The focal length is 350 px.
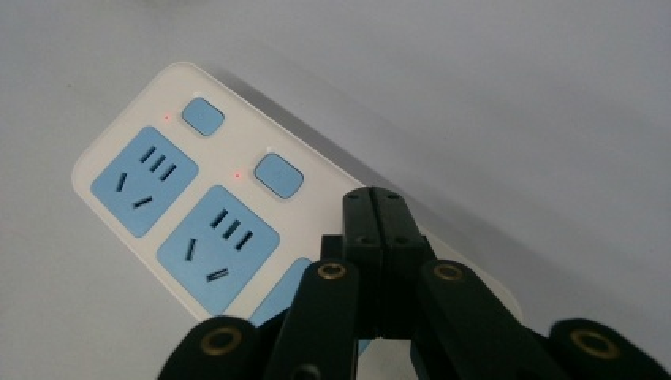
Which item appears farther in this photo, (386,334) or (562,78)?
(562,78)

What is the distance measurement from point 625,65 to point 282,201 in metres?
0.152

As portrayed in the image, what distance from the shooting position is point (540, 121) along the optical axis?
142 mm

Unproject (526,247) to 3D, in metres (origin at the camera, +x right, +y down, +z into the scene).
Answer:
(0.074, 0.022, 0.132)

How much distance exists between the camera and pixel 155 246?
12.2cm

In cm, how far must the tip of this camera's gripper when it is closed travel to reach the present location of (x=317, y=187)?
1.8

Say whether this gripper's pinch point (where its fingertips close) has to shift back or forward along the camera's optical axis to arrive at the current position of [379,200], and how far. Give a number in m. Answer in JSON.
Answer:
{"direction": "back", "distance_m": 0.019}

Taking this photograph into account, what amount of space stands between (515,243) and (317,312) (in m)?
0.104

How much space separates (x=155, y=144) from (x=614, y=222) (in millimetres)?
178

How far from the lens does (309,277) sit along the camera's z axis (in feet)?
0.223

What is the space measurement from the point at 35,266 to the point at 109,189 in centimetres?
7.1

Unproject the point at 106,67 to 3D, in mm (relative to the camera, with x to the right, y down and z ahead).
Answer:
(-125, -67, 187)

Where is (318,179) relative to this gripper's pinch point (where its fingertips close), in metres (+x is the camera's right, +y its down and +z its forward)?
(-0.014, -0.010, 0.007)

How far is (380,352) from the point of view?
3.20 inches

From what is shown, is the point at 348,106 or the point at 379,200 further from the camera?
the point at 348,106

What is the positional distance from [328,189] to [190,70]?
7.9 cm

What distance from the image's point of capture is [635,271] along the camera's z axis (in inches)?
4.90

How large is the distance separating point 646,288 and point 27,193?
0.274 metres

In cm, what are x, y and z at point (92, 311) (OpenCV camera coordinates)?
(-10.6, 5.3, 15.0)

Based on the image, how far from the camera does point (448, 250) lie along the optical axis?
0.103 metres

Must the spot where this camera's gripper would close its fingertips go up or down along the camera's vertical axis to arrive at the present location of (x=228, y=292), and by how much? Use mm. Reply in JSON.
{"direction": "down", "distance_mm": 27}

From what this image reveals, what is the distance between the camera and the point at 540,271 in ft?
0.424

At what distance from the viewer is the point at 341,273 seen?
70 mm

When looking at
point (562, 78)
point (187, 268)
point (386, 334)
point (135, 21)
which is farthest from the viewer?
point (135, 21)

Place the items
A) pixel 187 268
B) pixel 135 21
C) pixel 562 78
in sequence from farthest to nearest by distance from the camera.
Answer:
pixel 135 21
pixel 562 78
pixel 187 268

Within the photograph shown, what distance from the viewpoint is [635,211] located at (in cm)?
12.8

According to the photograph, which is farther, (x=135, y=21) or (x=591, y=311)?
(x=135, y=21)
